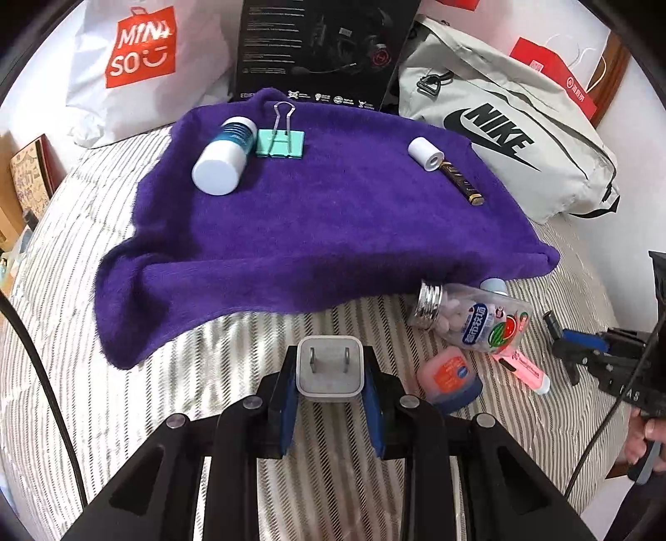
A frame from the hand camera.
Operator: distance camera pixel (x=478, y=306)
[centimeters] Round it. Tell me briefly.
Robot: 13cm from the camera.
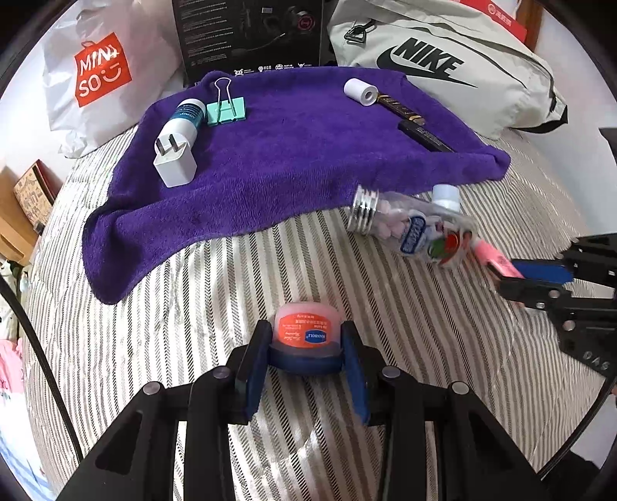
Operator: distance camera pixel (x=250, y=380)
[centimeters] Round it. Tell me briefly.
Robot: 7cm from the camera.
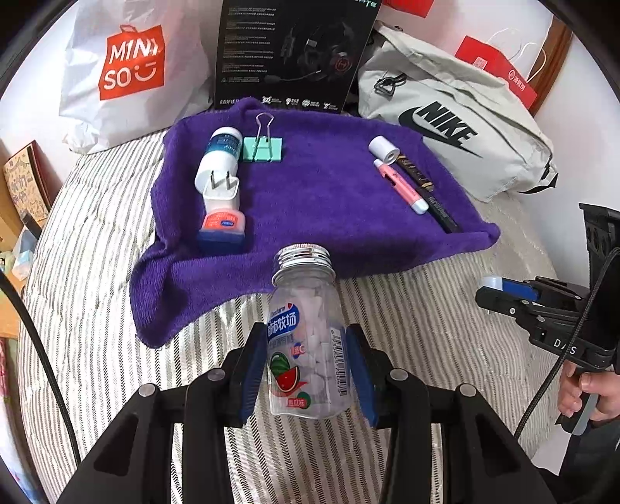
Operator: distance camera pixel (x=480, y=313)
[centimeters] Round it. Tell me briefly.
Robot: 21cm from the camera.
